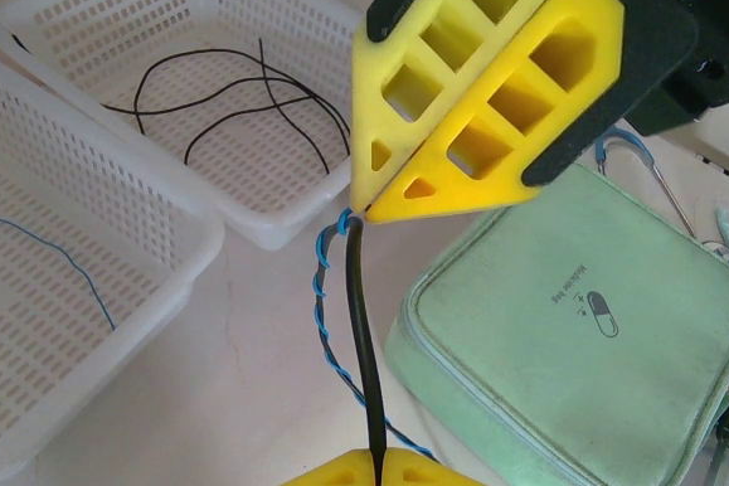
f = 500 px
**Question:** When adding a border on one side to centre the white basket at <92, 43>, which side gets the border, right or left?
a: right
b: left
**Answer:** b

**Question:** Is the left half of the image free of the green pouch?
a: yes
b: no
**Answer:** a

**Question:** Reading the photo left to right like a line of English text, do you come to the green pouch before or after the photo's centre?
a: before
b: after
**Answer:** b

